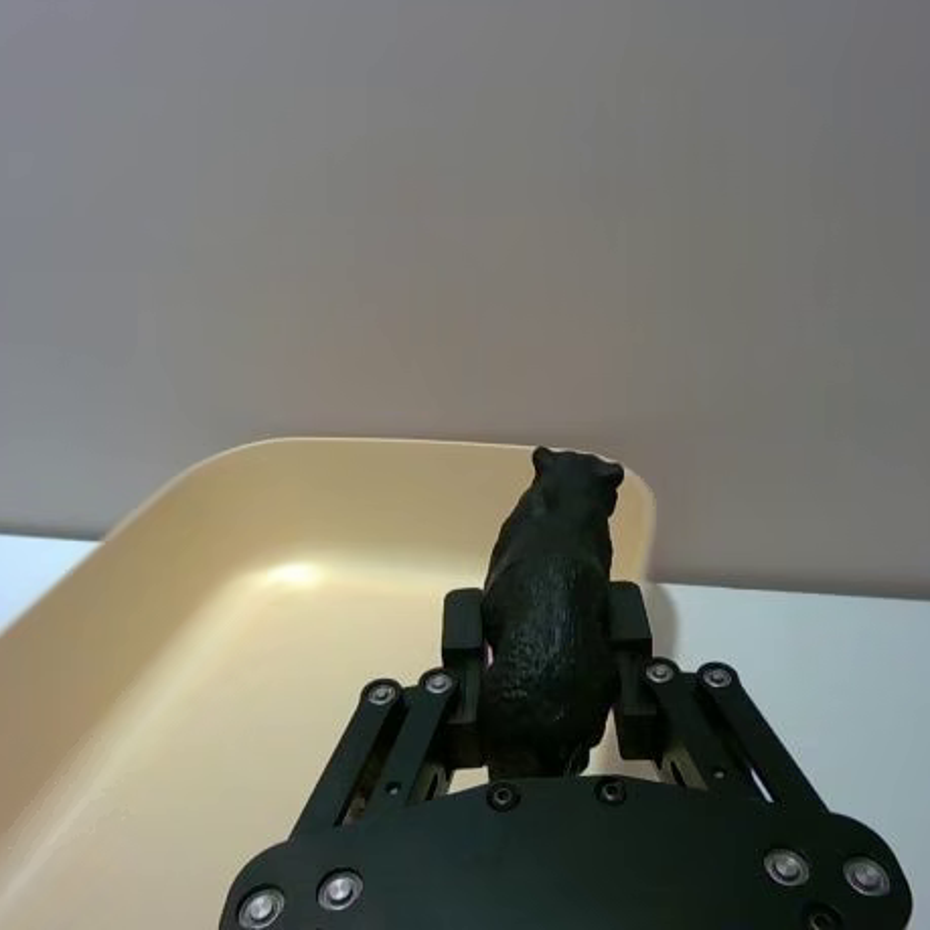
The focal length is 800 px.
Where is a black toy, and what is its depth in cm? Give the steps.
Position in the image: (566, 515)
Opposite edges: (484, 611), (606, 615)
Size in pixels = sqrt((606 - 484)^2 + (615 - 611)^2) = 122 px
Real size ≈ 2.4 cm
Distance = focal length * real size / size in pixels = 800 * 2.4 / 122 = 15.7 cm
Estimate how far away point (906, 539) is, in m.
0.366
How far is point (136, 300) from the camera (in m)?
0.390
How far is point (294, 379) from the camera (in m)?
0.398
